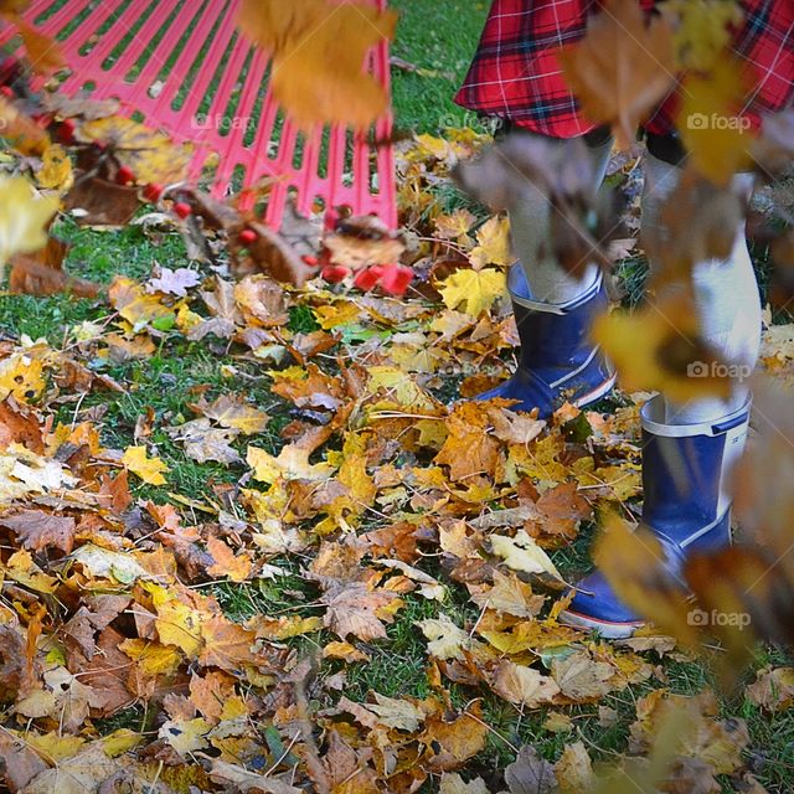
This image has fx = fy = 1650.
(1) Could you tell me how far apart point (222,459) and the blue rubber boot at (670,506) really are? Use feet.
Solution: It's about 1.7ft.
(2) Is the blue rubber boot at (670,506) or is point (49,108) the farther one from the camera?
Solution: The blue rubber boot at (670,506) is farther.
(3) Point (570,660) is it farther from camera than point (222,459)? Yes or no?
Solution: No
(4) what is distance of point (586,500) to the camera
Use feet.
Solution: Roughly 5.8ft from the viewpoint.
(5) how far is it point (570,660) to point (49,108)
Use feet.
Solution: Estimated: 2.5ft.
